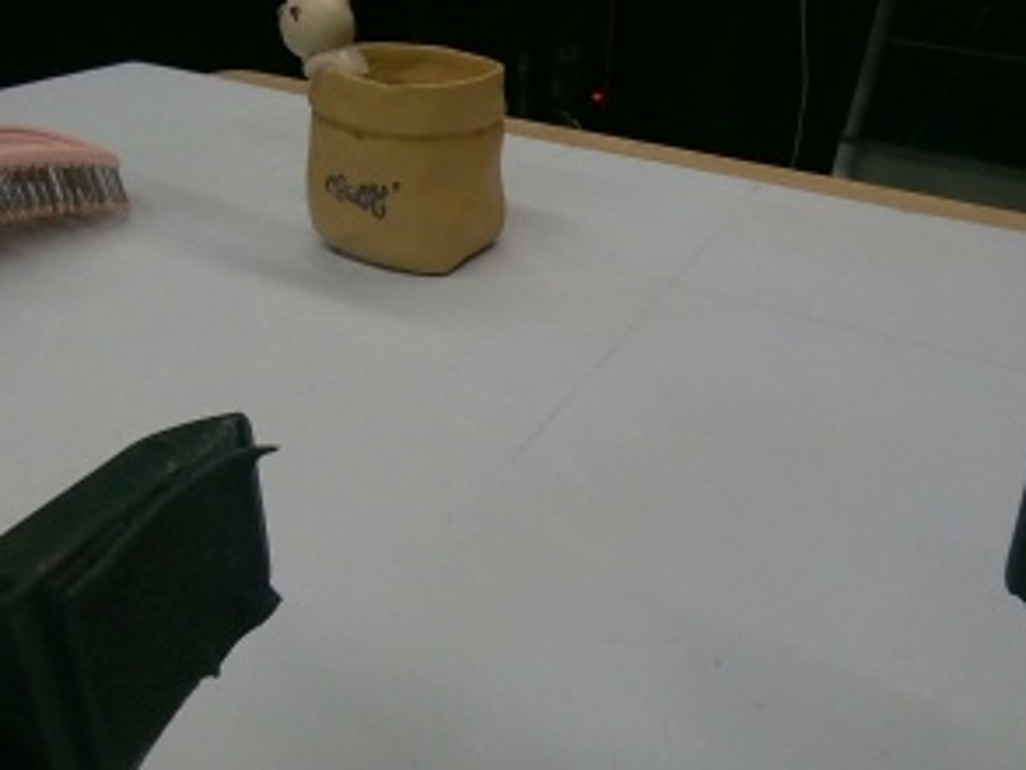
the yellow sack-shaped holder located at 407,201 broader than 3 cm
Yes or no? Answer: Yes
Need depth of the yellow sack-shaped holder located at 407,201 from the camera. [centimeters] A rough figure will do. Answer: 30
